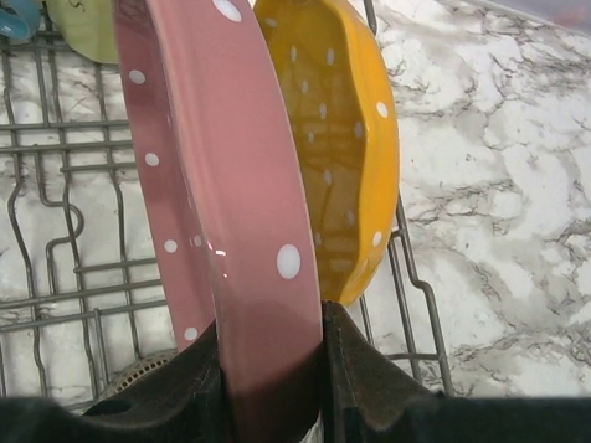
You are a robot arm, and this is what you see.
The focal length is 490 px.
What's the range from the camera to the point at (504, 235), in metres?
The depth is 0.453 metres.
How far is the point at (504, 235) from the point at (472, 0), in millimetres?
That's roughly 245 millimetres.
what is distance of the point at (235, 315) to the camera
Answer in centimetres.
The camera is 9.7 centimetres from the point at (235, 315).
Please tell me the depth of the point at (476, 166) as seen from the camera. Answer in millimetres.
459 millimetres, roughly.
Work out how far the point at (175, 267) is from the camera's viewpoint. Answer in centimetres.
Somewhere near 25.7 centimetres.
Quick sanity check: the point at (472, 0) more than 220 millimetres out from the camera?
Yes
